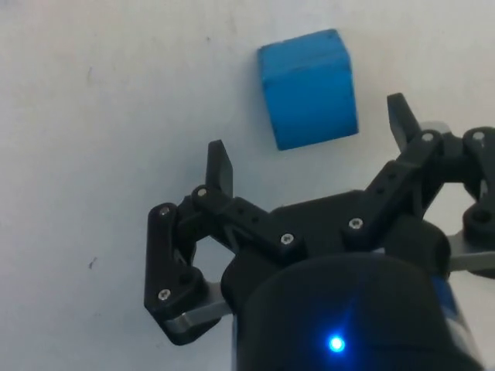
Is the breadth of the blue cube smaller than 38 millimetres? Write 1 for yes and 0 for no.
0
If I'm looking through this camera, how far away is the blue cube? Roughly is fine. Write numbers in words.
two hundred sixty-one millimetres
